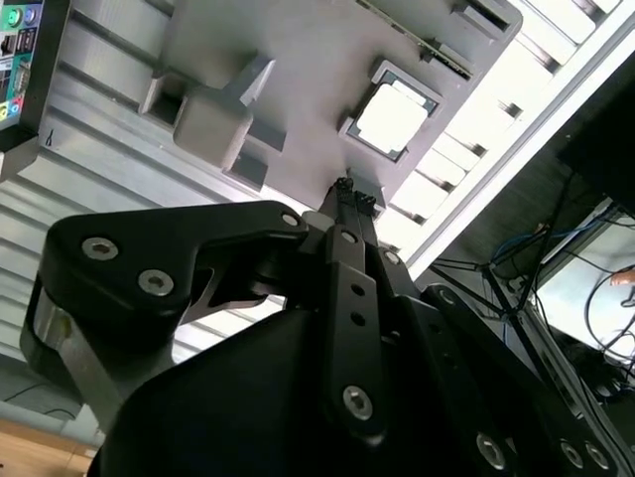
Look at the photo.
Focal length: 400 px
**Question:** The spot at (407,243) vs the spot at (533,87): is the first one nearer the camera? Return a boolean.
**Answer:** false

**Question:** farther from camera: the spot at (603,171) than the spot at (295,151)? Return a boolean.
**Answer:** true

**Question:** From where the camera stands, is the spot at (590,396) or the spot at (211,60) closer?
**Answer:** the spot at (211,60)

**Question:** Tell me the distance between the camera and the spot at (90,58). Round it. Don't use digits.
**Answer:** thirty centimetres

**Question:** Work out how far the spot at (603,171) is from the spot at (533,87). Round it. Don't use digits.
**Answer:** ninety-five centimetres

